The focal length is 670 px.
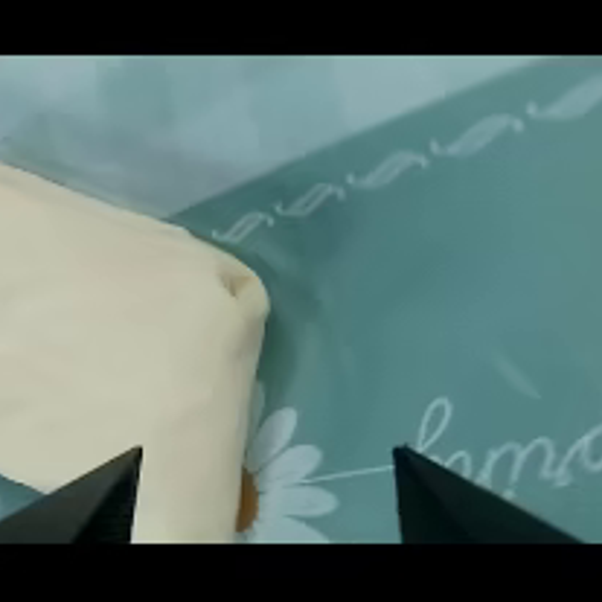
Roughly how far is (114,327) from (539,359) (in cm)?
19.0

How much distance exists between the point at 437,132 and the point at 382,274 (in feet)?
0.187

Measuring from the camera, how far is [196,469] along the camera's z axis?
30.6 centimetres

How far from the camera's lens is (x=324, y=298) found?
0.919 feet

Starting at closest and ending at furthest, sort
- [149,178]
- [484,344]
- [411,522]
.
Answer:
[411,522] → [484,344] → [149,178]

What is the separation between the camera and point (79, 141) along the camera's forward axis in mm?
348

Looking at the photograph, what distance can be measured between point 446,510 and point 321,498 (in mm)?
135

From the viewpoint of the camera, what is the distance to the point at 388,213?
10.48 inches

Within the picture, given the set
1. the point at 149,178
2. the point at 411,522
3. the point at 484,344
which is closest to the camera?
the point at 411,522

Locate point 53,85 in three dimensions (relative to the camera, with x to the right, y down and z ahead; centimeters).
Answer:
(-13.0, -11.3, 35.2)

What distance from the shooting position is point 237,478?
305 millimetres

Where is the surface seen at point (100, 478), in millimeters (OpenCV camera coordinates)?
(-50, 44, 163)

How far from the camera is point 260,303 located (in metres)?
0.290

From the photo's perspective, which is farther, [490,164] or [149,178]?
[149,178]

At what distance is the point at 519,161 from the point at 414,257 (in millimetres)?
49

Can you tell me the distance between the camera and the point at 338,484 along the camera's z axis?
0.916 ft

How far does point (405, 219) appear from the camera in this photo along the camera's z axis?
0.263m

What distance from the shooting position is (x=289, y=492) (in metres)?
0.293

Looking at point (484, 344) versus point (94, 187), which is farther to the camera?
point (94, 187)

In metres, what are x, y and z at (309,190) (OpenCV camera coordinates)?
(0.004, -0.046, 0.284)

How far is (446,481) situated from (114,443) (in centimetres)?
20.3

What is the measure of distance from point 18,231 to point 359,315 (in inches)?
7.14

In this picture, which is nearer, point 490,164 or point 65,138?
point 490,164
